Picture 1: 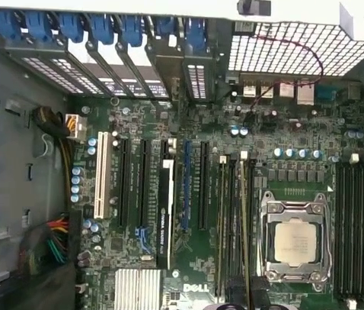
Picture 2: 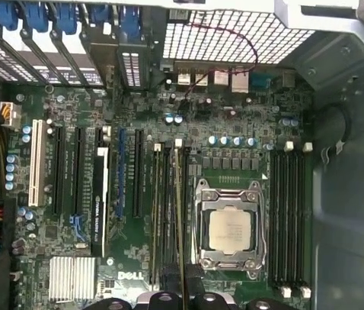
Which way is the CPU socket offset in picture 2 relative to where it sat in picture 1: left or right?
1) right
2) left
2)
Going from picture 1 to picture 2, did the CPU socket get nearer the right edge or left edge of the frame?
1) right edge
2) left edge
2)
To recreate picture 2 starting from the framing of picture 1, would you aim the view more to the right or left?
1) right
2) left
1)
